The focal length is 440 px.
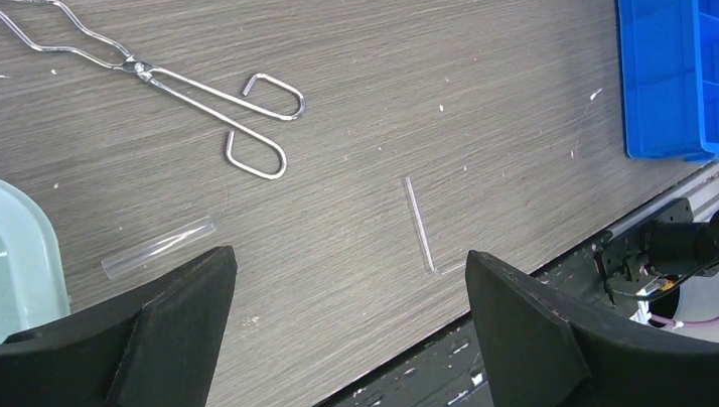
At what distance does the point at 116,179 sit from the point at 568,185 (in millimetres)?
445

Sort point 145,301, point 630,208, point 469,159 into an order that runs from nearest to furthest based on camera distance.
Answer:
1. point 145,301
2. point 469,159
3. point 630,208

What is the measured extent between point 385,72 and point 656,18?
360 millimetres

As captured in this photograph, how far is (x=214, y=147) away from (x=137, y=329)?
0.825 feet

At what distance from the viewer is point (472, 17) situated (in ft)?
1.435

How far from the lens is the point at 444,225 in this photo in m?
0.407

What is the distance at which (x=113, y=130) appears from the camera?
11.29 inches

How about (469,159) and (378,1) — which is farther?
(469,159)

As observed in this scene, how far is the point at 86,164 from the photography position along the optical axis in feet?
0.915

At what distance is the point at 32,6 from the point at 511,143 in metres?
0.411

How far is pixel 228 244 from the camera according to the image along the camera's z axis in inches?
12.48

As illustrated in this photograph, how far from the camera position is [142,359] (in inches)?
3.28

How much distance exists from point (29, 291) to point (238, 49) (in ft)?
0.769

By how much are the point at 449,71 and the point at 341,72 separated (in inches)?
4.56

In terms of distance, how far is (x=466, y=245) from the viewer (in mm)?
417

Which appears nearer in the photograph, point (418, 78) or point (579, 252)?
point (418, 78)

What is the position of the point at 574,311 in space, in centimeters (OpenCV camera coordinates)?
(4.3, 2.2, 8.7)

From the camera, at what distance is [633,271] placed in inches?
20.24

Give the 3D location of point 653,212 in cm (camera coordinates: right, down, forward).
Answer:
(37.5, 1.1, 55.3)

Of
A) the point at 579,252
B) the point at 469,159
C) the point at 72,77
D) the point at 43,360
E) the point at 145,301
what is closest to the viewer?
the point at 43,360

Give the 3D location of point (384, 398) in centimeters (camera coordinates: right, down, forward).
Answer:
(2.1, 16.4, 36.7)

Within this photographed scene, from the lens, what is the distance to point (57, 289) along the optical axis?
0.495ft

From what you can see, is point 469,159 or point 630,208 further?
point 630,208
